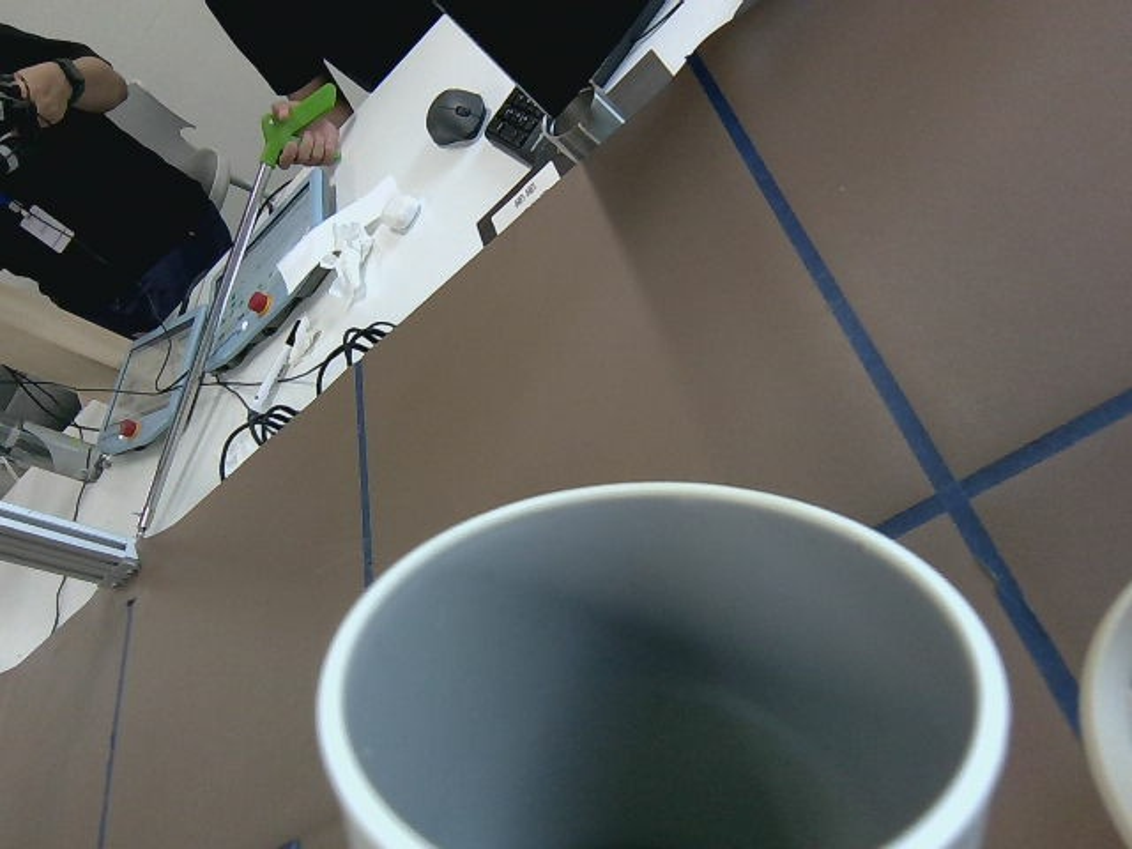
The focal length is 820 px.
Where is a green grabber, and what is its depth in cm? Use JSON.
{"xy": [308, 110], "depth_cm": 124.4}
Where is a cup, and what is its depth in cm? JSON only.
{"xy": [614, 664], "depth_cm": 16.1}
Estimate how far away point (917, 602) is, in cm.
12.3
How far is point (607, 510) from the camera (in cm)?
14.9
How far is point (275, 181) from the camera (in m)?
1.25
